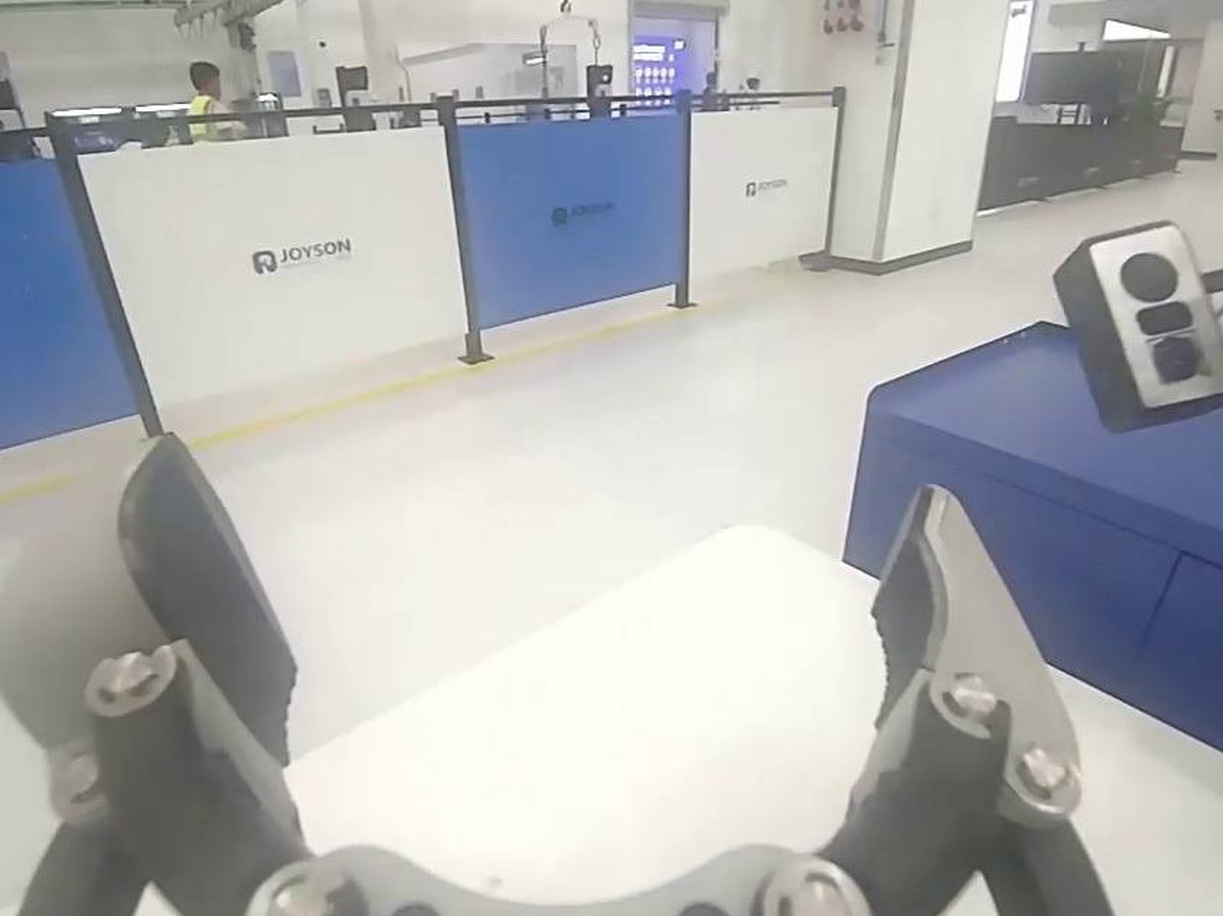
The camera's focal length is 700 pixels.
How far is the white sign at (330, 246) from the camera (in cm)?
282.2
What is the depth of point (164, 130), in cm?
242.9
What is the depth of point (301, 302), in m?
2.937
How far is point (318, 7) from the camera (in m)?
4.949
